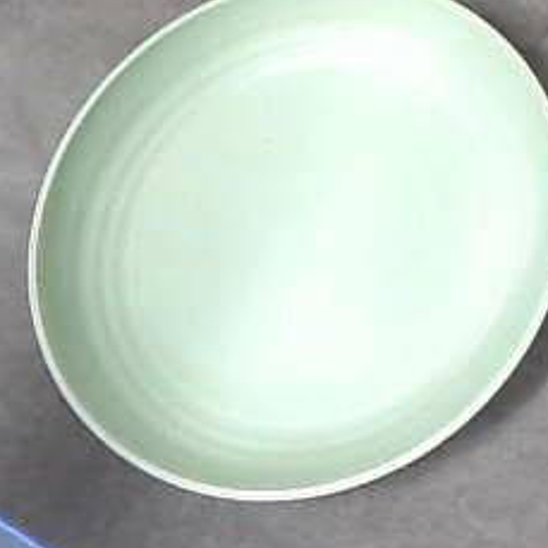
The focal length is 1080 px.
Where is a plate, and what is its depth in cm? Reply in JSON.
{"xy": [302, 230], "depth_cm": 39.2}
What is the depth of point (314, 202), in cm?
39.3
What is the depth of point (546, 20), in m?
0.403
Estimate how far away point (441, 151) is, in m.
0.380
